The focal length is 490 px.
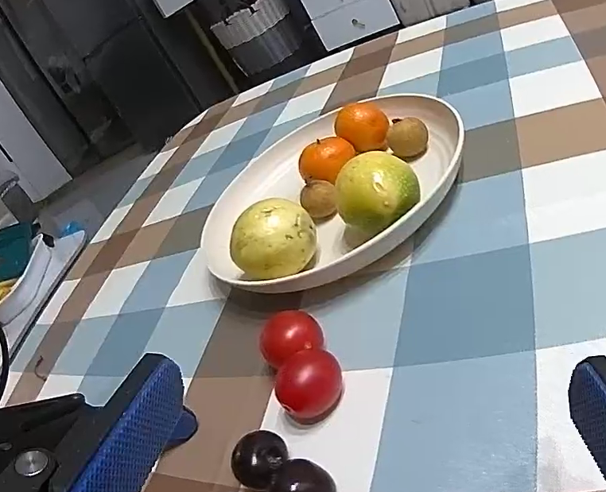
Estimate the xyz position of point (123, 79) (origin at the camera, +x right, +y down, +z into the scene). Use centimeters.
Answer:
(-95.9, -84.5, 233.2)

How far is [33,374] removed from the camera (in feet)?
1.337

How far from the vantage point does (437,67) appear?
17.34 inches

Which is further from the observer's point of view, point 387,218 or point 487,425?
point 387,218

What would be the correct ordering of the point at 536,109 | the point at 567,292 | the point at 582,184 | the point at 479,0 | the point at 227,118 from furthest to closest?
the point at 479,0 > the point at 227,118 > the point at 536,109 > the point at 582,184 > the point at 567,292

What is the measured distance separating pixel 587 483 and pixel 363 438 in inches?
3.76

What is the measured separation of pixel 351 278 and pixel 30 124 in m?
3.351

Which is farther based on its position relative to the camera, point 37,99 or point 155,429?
point 37,99

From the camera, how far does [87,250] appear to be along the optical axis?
1.843 feet

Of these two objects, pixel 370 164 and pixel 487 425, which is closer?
pixel 487 425

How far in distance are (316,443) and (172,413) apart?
11.4 centimetres

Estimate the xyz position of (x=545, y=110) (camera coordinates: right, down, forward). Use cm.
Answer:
(16.6, -9.4, 30.0)

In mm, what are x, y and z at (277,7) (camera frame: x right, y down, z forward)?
(-136, -1032, 1956)

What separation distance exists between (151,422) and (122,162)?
2994 mm

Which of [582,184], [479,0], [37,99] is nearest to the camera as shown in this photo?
[582,184]

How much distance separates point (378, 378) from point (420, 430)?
36mm

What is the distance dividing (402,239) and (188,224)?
0.257 metres

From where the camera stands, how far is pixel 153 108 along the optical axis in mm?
2414

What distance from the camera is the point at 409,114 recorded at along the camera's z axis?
35.5cm

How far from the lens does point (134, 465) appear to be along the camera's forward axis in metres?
0.090

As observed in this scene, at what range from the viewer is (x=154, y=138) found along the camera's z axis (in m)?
2.559

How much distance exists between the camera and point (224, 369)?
278 mm

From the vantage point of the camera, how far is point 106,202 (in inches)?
97.02
